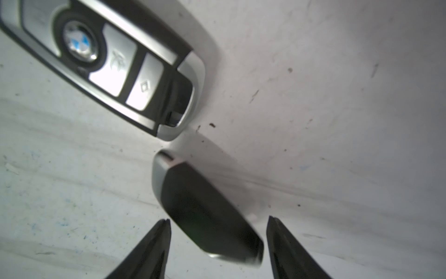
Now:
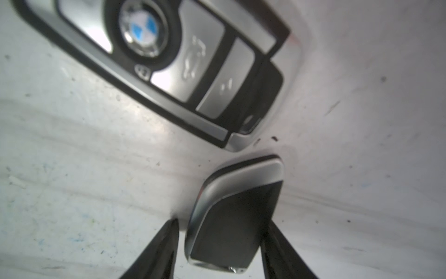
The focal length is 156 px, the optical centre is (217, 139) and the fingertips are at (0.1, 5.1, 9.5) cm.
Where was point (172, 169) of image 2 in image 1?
[133, 155]
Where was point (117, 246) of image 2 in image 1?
[97, 230]
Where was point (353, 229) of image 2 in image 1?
[306, 214]
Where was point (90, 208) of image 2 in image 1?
[70, 193]
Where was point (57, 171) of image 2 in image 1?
[42, 158]
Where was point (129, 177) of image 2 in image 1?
[99, 163]
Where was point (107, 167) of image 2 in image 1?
[81, 154]
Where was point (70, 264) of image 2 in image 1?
[59, 249]
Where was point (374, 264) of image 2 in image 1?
[338, 253]
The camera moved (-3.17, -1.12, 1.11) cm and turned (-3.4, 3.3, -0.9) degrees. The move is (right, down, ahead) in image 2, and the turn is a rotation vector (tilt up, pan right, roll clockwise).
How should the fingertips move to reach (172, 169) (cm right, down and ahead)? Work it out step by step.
Same point in image 1: (133, 155)
Lens distortion: small
With the camera's turn undone = (133, 155) rotated by (3.4, -3.3, 0.9) degrees = (121, 145)
Shift in x = 121 - 172 = -51 px
Pixels from centre = 121 - 217 = -96 px
Depth = (focal length · move right - pixels from centre · move ahead) / shift = (156 · (-3.17) - (-96) · 1.11) / (-51) = (-494.52 - (-106.56)) / (-51) = -387.96 / (-51) = 7.6 cm
Right of the camera = (x - centre x) · depth / focal length = (172 - 217) · 7.6 / 156 = -2.2 cm
Down from the camera = (y - centre y) · depth / focal length = (169 - 139) · 7.6 / 156 = 1.5 cm
From the fingertips = (right, down, depth) - fingertips = (-2.2, 1.5, 7.6) - (0.1, 5.1, 9.5) = (-2.3, -3.6, -1.9) cm
Between the fingers? no
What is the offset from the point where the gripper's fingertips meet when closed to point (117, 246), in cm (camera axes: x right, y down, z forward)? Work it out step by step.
Same point in image 1: (97, 230)
Lens distortion: small
With the camera's turn undone = (97, 230) rotated by (3.4, -3.3, 0.9) degrees = (85, 220)
Shift in x = 85 - 117 = -32 px
Pixels from centre = 85 - 217 = -132 px
Depth = (focal length · move right - pixels from centre · move ahead) / shift = (156 · (-3.17) - (-132) · 1.11) / (-32) = (-494.52 - (-146.52)) / (-32) = -348 / (-32) = 10.9 cm
Right of the camera ≈ -7.0 cm
Down from the camera ≈ 6.9 cm
From the fingertips = (right, down, depth) - fingertips = (-7.0, 6.9, 10.9) - (0.1, 5.1, 9.5) = (-7.1, 1.8, 1.4) cm
Between the fingers? no
